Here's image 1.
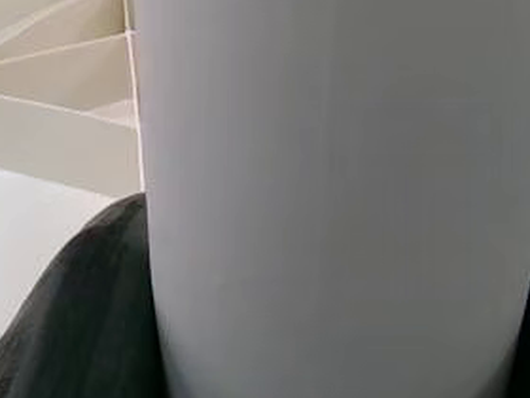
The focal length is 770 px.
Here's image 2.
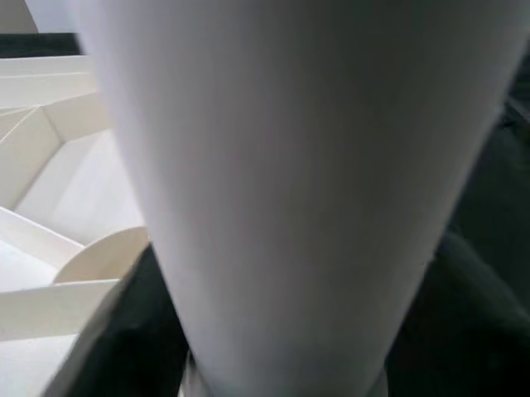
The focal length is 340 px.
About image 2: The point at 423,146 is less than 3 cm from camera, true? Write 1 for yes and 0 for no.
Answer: 0
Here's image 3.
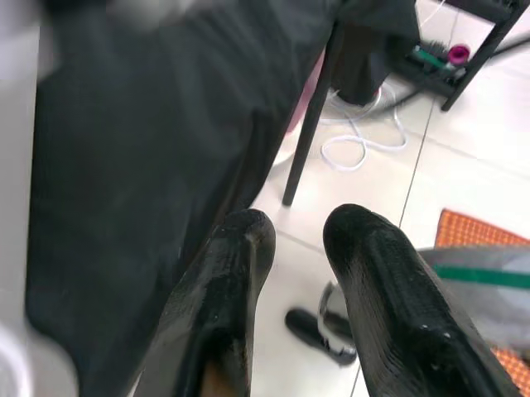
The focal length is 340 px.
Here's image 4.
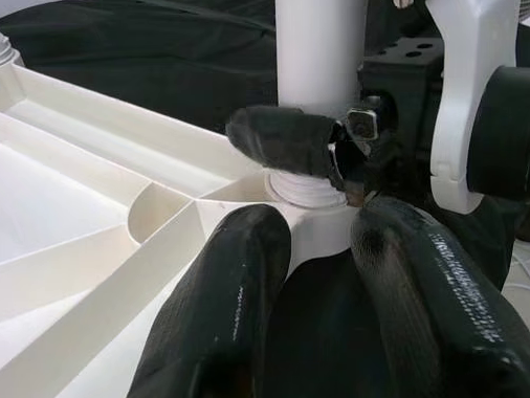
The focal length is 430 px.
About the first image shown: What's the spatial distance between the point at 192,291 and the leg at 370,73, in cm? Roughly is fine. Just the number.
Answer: 2
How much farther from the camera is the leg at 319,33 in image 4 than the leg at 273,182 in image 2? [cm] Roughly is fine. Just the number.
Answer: 11
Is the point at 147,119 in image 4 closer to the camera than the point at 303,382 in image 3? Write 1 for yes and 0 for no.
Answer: 1
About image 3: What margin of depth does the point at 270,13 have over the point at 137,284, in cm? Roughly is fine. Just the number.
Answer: 12
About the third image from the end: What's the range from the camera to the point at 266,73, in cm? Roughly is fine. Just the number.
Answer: 4
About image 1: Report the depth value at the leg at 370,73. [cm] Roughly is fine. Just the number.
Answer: 5
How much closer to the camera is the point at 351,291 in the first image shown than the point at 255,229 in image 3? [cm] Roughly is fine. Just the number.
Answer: 3
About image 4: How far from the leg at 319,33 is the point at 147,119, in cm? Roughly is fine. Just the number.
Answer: 15
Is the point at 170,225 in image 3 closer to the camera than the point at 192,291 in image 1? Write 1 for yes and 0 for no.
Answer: 0
